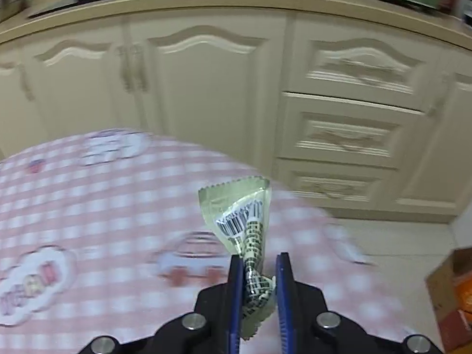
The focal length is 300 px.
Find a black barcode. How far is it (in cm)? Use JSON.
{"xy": [243, 223], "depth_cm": 15.1}
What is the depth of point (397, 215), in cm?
107.8
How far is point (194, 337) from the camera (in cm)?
6.9
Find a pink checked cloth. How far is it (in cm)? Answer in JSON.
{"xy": [15, 252], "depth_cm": 19.5}
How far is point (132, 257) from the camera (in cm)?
20.5
